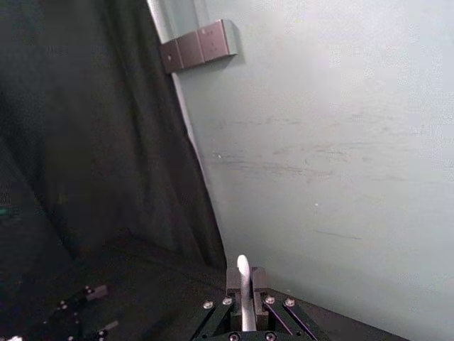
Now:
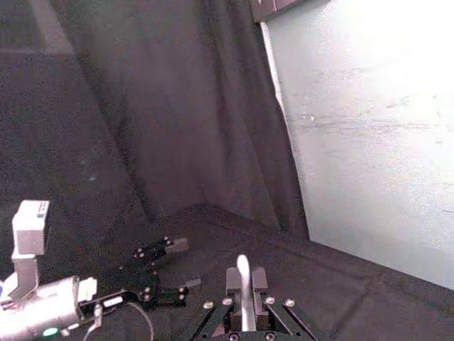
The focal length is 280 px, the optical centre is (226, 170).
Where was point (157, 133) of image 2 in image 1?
[75, 175]
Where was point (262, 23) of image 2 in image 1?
[173, 73]
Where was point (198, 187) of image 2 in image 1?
[120, 220]
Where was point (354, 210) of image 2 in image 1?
[257, 232]
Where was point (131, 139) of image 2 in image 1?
[48, 183]
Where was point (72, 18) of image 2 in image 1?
out of view
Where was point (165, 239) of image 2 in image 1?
[86, 288]
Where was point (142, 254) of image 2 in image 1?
[64, 306]
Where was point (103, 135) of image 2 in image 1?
[17, 182]
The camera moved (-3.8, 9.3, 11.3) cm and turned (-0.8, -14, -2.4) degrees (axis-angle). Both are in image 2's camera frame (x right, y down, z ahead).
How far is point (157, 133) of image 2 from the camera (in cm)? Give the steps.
Match in image 1: (75, 175)
Lens distortion: small
Corrected for the turn = (75, 175) rotated by (0.8, 14, 2.4) degrees = (154, 166)
Disparity in y = 166 − 133 = 33 px
Pixels from centre = 166 − 170 = -4 px
Depth = (focal length × move down − pixels from centre × move ahead) ÷ disparity = (280 × 9.3 − (-4) × 11.3) ÷ 33 = (2604 − (-45.2)) ÷ 33 = 2649.2 ÷ 33 = 80.3 cm
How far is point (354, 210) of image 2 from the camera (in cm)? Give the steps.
Match in image 1: (257, 232)
Lens distortion: small
Corrected for the turn = (257, 232) rotated by (0.8, 14, 2.4) degrees = (327, 234)
Disparity in x = 327 − 354 = -27 px
Pixels from centre = 327 − 226 = 101 px
Depth = (focal length × move right − pixels from centre × move ahead) ÷ disparity = (280 × (-3.8) − 101 × 11.3) ÷ (-27) = (-1064 − 1141.3) ÷ (-27) = -2205.3 ÷ (-27) = 81.7 cm
